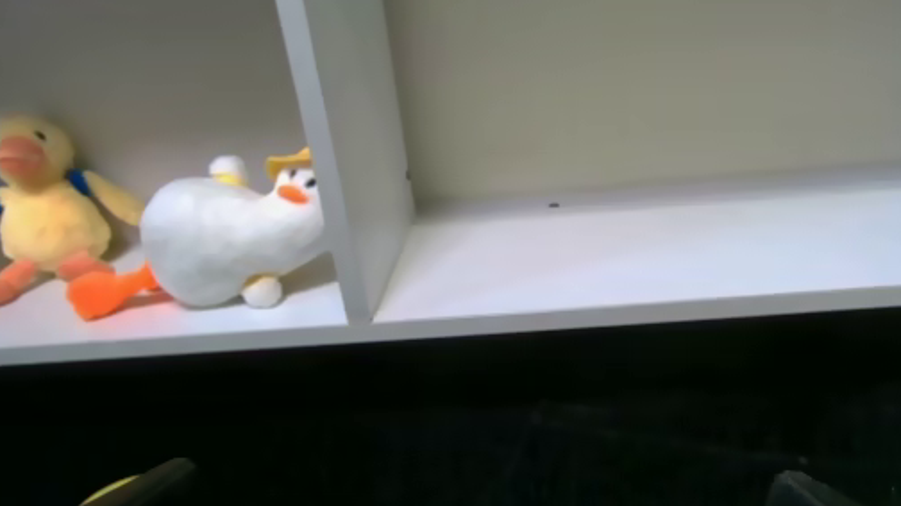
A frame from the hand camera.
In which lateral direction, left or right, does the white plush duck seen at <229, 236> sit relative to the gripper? It's left for the white plush duck seen at <229, 236>.
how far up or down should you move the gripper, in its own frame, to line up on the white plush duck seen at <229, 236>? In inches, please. The up/down move of the end effector in its own frame that lines it up with the white plush duck seen at <229, 236> is 2.0 in down.
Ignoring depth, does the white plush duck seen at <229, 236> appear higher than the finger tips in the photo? Yes.
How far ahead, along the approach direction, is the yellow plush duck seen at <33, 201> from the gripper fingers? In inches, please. Approximately 11.7 in.
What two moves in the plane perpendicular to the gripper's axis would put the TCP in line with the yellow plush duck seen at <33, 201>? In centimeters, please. In gripper coordinates, pointing the fingers straight at the yellow plush duck seen at <33, 201> calls for a shift of 31.2 cm left and 5.6 cm down.
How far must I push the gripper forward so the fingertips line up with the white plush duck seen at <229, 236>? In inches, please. 8.8 in from the fingertips.
